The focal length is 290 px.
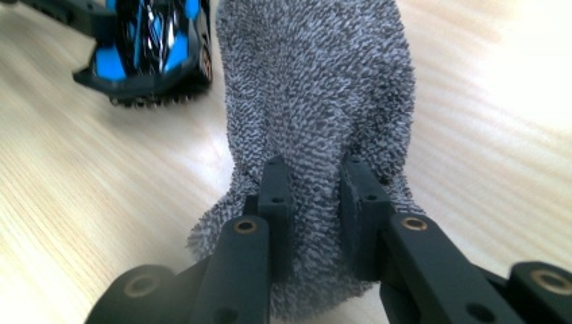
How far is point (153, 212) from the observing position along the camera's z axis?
156 millimetres

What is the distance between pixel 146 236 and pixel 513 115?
0.213 m

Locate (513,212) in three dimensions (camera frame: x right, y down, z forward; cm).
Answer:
(11.4, 2.6, 14.6)

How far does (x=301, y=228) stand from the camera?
79mm

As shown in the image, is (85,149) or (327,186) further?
(85,149)

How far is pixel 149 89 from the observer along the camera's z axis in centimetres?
15.0

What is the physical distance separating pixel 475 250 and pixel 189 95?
17.5 centimetres

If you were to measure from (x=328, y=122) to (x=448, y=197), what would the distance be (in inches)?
4.18

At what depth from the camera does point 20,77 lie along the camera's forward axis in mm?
199

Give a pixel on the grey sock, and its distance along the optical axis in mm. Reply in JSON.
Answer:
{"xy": [317, 101], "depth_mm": 80}

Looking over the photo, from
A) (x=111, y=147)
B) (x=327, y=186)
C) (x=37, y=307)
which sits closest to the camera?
(x=327, y=186)

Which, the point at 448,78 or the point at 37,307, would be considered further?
the point at 448,78

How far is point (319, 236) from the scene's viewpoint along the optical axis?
78 millimetres

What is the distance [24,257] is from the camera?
150mm

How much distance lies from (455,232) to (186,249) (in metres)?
0.134

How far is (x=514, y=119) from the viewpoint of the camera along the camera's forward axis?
16.5cm

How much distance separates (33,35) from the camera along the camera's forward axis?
0.214 m

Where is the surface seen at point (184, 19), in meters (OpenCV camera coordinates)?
(-0.061, -0.085, 0.175)
